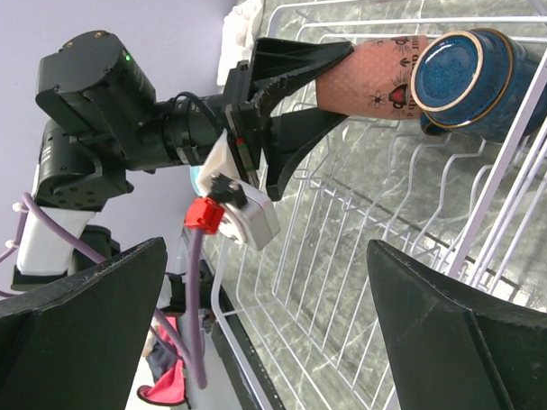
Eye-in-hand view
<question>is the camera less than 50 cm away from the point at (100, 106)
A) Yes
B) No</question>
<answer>A)</answer>
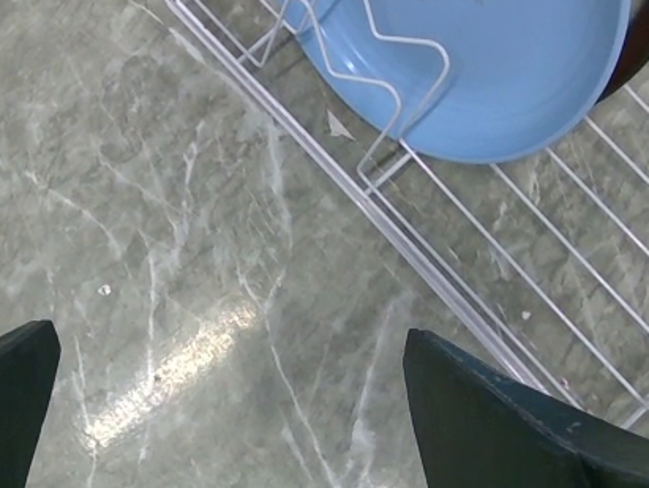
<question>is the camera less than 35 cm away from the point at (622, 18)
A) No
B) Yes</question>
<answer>B)</answer>
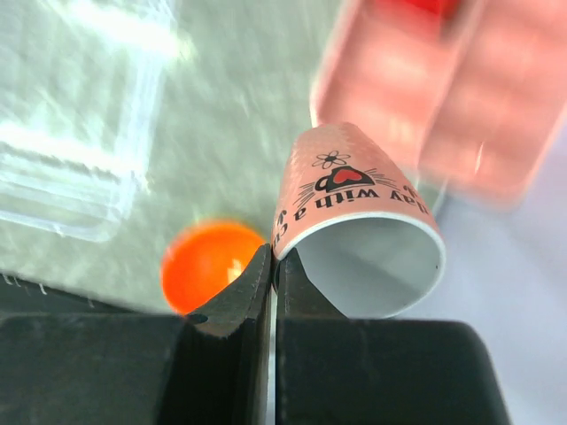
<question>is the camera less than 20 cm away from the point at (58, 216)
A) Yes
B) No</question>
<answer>B)</answer>
